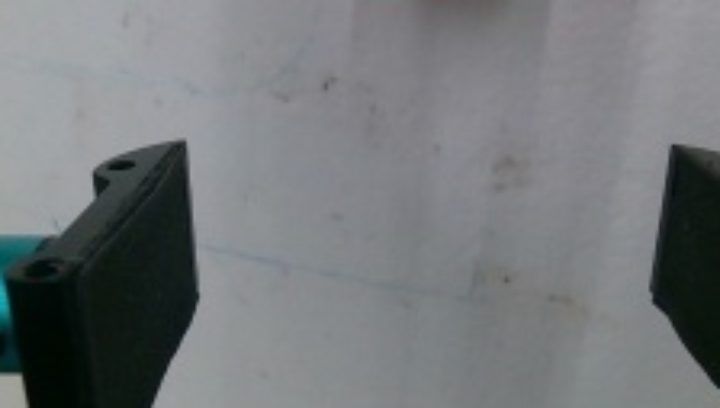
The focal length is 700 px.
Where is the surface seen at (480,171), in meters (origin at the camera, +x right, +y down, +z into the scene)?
(0.033, -0.009, 0.190)

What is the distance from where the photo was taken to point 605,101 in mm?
175

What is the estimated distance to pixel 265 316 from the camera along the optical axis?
8.94 inches

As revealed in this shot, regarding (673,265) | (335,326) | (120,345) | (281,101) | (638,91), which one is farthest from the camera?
(335,326)

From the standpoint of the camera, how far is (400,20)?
0.18 meters

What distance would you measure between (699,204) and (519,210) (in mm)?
95

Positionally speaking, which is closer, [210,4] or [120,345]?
[120,345]

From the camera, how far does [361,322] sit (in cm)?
21.8

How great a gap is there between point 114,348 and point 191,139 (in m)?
0.14

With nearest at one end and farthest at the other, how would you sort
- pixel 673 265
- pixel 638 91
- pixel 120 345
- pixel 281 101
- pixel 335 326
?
pixel 120 345 → pixel 673 265 → pixel 638 91 → pixel 281 101 → pixel 335 326

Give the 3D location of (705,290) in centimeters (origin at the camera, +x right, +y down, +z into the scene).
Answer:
(4.7, 1.2, 9.5)

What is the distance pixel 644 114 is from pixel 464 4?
0.05 meters

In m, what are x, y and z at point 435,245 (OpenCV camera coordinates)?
(0.022, 0.012, 0.202)

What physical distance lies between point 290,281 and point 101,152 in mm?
72

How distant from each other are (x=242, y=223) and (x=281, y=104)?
0.135 ft

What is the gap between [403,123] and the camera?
7.49 inches

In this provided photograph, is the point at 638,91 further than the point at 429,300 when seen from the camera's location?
No

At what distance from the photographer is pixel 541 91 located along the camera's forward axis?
0.582ft

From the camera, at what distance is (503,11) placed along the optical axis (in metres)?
0.17

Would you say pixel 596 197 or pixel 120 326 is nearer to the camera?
pixel 120 326

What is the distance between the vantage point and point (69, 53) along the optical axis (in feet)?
0.69

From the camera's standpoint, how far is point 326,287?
0.711ft

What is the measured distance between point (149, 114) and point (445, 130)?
0.294 ft
